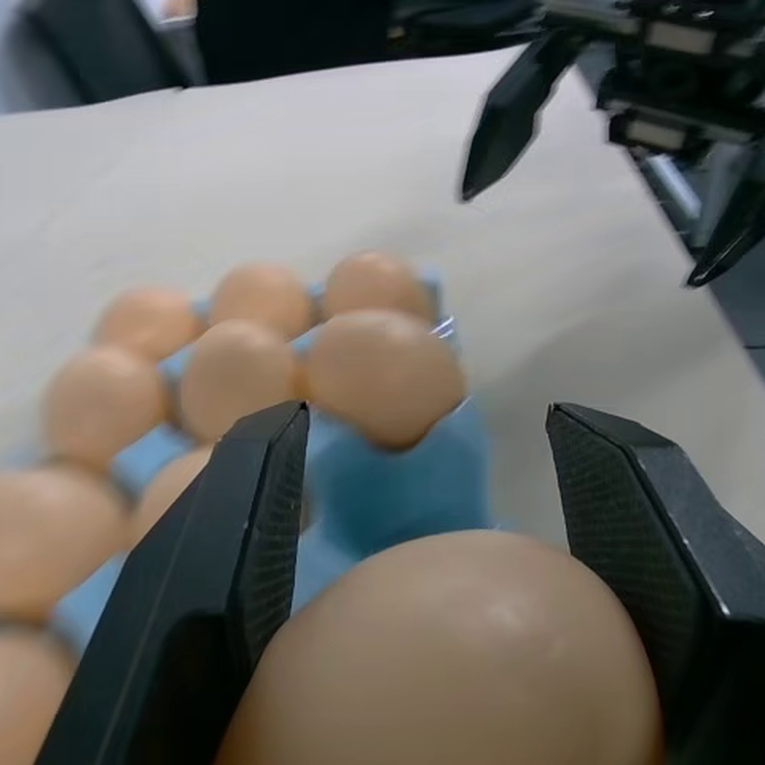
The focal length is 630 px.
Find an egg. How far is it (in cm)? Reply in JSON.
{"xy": [469, 646], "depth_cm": 6.1}
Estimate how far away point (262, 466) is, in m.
0.074
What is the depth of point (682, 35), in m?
0.188
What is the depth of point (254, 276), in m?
0.237
